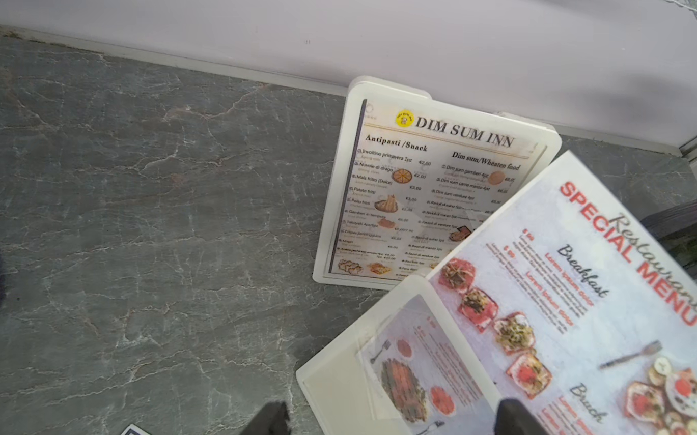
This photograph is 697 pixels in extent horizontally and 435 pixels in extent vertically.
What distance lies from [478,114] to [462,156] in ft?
0.117

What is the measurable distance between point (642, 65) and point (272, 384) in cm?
67.3

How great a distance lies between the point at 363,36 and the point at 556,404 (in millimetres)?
447

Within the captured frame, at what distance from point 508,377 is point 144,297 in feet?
1.087

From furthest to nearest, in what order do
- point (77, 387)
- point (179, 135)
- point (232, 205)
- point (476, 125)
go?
point (179, 135)
point (232, 205)
point (77, 387)
point (476, 125)

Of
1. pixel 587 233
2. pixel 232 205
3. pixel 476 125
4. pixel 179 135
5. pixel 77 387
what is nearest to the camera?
pixel 587 233

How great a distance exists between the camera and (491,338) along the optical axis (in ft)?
0.552

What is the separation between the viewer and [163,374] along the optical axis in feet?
1.065

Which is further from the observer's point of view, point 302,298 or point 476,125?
point 302,298

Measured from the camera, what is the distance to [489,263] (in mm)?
179

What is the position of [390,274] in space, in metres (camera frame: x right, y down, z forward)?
(0.048, 0.059, 0.373)

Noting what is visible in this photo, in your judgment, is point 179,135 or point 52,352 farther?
point 179,135

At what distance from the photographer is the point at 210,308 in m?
0.356

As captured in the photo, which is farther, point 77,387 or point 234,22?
point 234,22

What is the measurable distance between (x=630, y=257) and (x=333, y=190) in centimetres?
20.8

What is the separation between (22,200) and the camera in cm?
37.0

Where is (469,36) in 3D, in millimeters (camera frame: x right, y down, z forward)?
(168, -233, 462)

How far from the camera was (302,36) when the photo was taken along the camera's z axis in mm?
468

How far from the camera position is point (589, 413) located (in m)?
0.149

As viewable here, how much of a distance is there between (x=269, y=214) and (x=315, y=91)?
196mm

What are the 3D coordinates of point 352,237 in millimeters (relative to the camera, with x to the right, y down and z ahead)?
(6, 18, 332)

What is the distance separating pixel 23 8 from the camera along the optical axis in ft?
1.497

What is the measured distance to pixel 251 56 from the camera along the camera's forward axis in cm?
49.4
